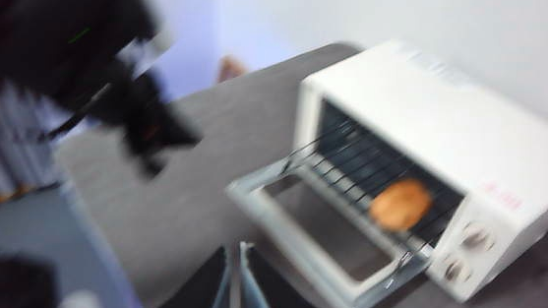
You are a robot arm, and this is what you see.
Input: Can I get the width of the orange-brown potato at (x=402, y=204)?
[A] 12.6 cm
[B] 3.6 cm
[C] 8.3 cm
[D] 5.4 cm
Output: [C]
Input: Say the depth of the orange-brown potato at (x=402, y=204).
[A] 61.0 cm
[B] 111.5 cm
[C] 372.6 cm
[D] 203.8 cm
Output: [A]
